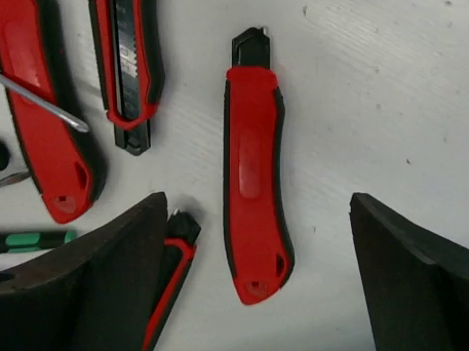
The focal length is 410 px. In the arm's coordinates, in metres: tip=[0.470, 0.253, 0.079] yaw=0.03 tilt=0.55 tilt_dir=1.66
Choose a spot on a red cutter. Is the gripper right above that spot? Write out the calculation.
Red cutter: pixel (255, 187)
Going straight down, the gripper lands at: (261, 145)
Error right in the image ≈ -0.004 m
Error up in the image ≈ -0.024 m
Image right, in the arm's axes = (cos(yaw), sin(yaw)) = (cos(0.03), sin(0.03)) = (1.000, 0.030)
Image up, in the arm's axes = (-sin(yaw), cos(yaw)) = (-0.030, 1.000)
Move = error right × image right + error up × image up = -0.004 × (1.000, 0.030) + (-0.024) × (-0.030, 1.000) = (-0.003, -0.024) m
Goal = tip + move = (0.470, 0.253) + (-0.003, -0.024) = (0.467, 0.229) m
Distance to move = √((-0.003)² + (-0.024)²) = 0.024 m
Lined up (within 0.02 m)? 0.024 ≥ 0.02, so no
